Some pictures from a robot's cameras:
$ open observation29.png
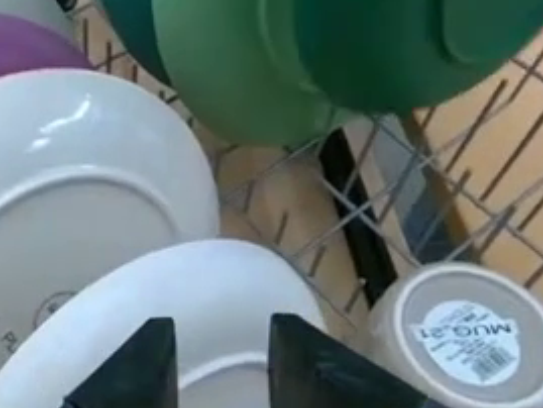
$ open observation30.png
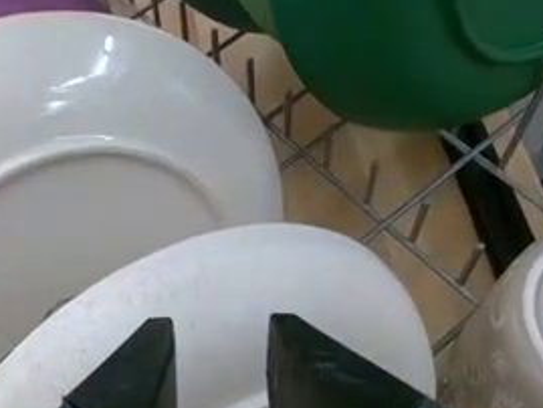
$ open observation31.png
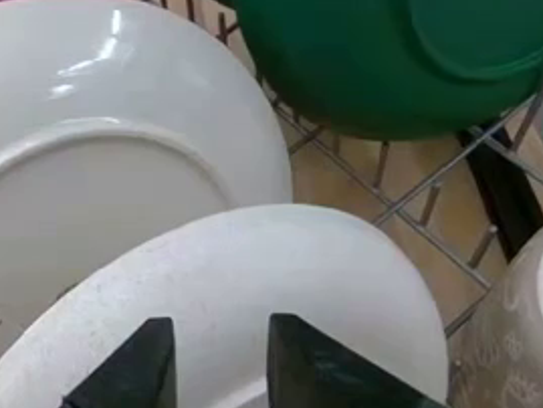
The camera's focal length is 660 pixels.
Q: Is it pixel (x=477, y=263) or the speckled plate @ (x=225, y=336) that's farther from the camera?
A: Pixel (x=477, y=263).
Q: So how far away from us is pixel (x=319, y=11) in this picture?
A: 28 cm.
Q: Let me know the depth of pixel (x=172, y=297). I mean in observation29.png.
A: 23 cm.
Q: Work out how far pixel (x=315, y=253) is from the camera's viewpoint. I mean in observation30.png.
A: 19 cm.
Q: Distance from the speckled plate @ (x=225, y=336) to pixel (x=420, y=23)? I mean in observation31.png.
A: 17 cm.
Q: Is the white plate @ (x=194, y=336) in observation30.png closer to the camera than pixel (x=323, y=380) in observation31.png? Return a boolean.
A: False
